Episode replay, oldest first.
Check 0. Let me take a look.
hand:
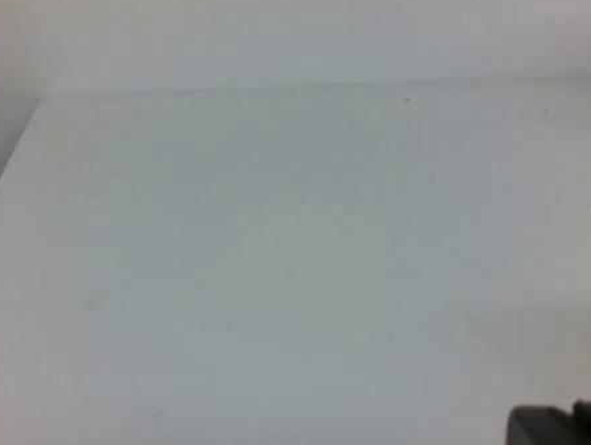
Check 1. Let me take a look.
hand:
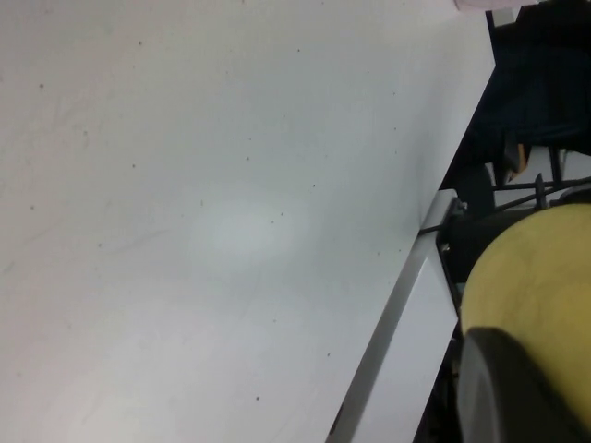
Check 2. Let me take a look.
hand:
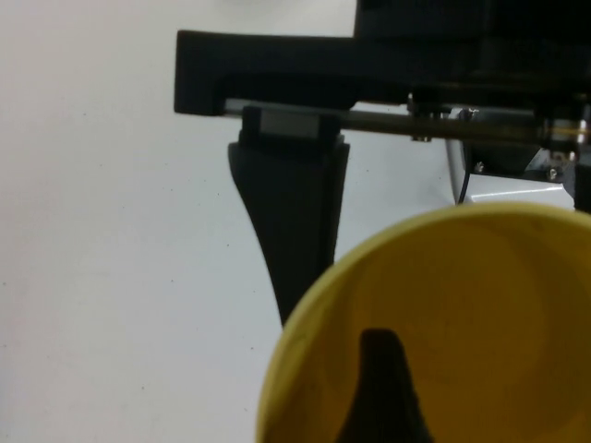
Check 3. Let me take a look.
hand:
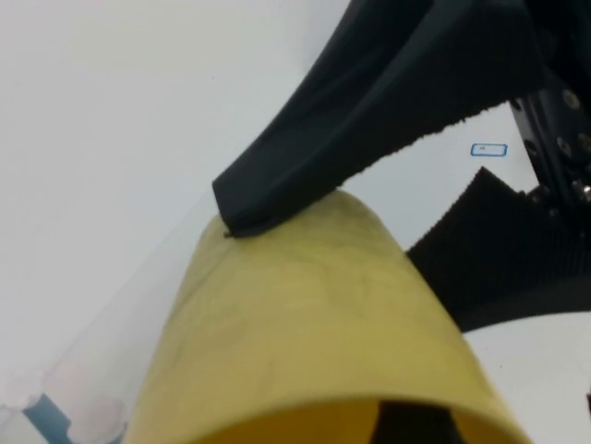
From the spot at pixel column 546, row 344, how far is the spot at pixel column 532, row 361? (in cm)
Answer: around 2.1 cm
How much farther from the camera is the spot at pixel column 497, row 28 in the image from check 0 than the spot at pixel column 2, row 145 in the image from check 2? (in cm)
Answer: 10.4 cm
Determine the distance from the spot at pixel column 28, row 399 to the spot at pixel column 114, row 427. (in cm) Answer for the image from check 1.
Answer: around 4.0 cm
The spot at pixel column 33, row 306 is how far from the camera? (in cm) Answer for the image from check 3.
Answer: around 56.8 cm
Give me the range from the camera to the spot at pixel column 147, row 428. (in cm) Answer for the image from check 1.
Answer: around 23.5 cm
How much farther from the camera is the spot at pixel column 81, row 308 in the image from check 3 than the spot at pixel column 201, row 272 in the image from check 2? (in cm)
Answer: 14.6 cm
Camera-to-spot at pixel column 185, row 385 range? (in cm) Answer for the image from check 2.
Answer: around 40.7 cm
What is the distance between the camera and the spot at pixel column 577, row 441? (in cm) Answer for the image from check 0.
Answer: around 9.9 cm
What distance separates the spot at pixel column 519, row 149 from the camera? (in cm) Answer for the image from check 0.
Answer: around 53.9 cm
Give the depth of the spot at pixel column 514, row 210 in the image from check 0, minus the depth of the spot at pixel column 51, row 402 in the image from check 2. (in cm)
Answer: 8.6 cm
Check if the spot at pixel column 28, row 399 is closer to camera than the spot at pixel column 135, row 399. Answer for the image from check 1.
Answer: yes
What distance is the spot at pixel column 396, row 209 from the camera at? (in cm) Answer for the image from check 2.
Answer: around 52.2 cm
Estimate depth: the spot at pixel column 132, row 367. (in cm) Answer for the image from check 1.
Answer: around 22.9 cm
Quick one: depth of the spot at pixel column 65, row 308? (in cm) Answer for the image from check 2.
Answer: around 43.3 cm
